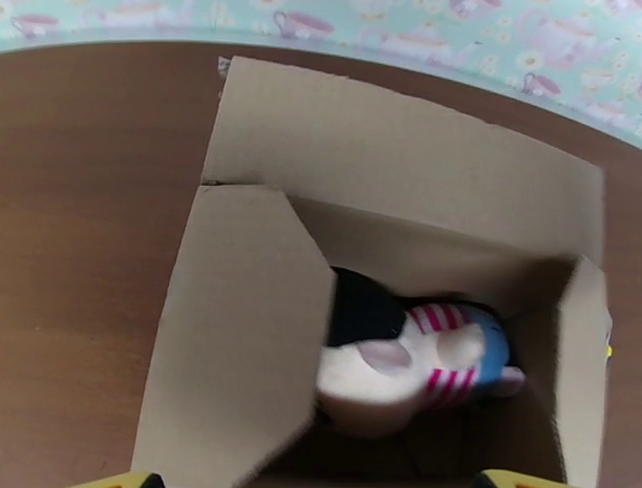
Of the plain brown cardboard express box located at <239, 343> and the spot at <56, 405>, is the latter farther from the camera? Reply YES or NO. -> YES.
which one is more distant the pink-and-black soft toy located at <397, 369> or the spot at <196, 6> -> The spot at <196, 6>.
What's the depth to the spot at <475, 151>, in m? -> About 0.220 m.
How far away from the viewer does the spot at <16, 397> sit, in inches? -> About 10.6 in.
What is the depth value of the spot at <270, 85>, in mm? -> About 204 mm.
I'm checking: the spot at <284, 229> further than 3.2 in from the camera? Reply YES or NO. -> YES.
